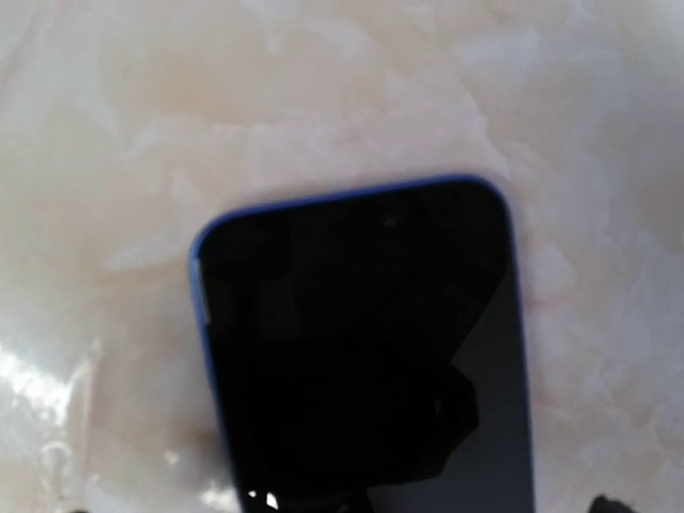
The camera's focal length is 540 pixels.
the surface at x=339, y=19 observed depth: 0.12 m
distance from camera to the surface at x=408, y=211: 0.12 m
distance between the surface at x=404, y=73 and the surface at x=339, y=19: 0.02 m
the surface at x=644, y=379 ↔ the surface at x=408, y=211 distance: 0.09 m
measured depth of the surface at x=404, y=73: 0.12 m
